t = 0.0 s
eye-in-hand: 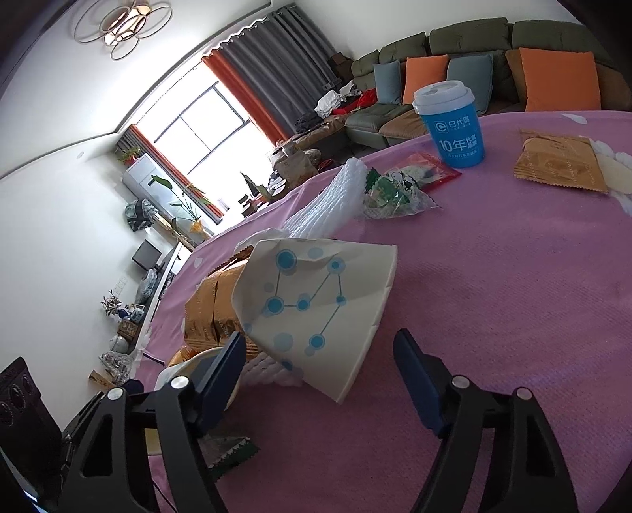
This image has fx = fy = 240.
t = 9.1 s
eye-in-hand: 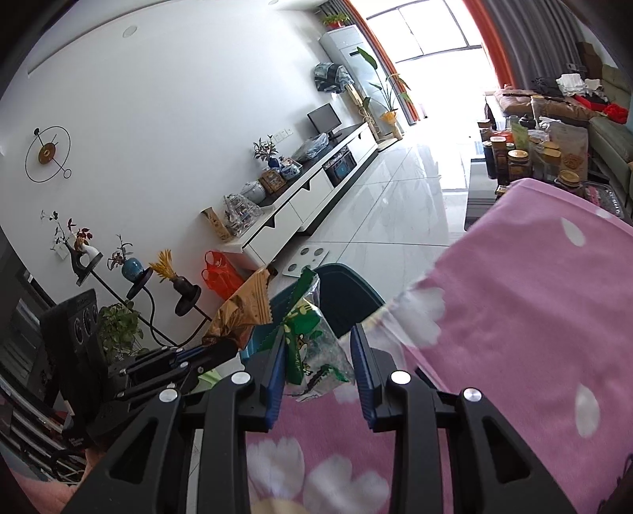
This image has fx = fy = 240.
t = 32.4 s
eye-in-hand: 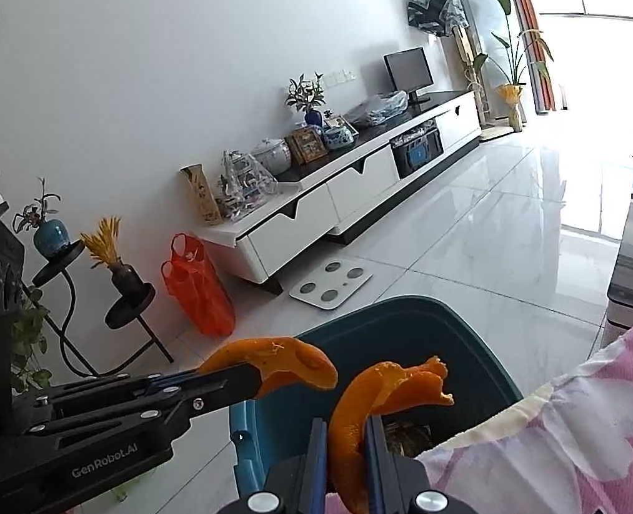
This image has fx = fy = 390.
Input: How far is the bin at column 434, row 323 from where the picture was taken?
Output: 0.31 m.
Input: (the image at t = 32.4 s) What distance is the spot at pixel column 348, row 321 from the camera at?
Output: 0.34 m.
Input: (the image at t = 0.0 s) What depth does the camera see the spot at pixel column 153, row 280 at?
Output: 2.15 m.
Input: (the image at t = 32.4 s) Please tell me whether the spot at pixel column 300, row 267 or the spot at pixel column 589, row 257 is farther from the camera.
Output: The spot at pixel column 300, row 267.
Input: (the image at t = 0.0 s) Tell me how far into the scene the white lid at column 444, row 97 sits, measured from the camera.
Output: 0.14 m.
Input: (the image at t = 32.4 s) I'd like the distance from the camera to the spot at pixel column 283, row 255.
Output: 1.67 m.
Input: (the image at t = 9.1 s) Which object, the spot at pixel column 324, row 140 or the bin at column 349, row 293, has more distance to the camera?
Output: The spot at pixel column 324, row 140.
